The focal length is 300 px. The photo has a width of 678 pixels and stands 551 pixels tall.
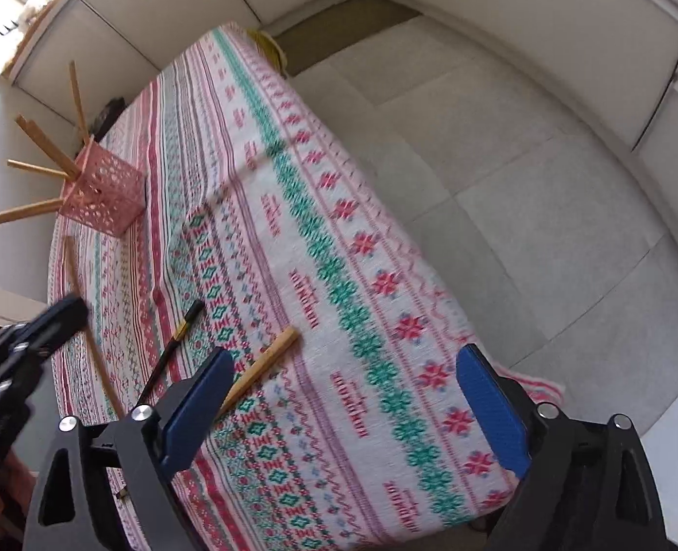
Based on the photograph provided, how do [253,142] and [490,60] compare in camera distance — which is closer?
[253,142]

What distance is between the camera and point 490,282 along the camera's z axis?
42.6 cm

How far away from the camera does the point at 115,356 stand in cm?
24.6

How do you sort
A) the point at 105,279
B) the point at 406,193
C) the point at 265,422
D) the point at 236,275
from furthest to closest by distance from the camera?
1. the point at 406,193
2. the point at 105,279
3. the point at 236,275
4. the point at 265,422

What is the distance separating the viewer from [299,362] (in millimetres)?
168

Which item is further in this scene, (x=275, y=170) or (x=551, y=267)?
(x=551, y=267)

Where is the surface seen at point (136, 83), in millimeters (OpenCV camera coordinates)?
(-748, -698, 740)

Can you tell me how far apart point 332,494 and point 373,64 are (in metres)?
0.842

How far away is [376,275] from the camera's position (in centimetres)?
16.4

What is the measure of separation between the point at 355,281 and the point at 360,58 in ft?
2.536

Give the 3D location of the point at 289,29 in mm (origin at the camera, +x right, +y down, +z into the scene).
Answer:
(-194, -931, 845)

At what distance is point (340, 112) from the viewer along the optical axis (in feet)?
2.042

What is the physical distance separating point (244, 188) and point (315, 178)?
0.207 feet

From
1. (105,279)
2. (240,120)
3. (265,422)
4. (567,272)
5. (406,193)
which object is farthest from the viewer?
(406,193)

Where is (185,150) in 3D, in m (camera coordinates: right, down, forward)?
(-0.173, -0.139, 0.284)

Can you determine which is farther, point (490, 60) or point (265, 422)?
point (490, 60)

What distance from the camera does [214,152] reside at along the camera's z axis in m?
0.256

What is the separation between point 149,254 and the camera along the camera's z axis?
25.8cm

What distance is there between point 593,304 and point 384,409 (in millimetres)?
436

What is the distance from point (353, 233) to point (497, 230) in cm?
36.7

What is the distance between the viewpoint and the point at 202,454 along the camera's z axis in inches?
6.99

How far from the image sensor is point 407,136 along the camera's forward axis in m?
0.544

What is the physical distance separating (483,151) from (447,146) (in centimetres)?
7.1
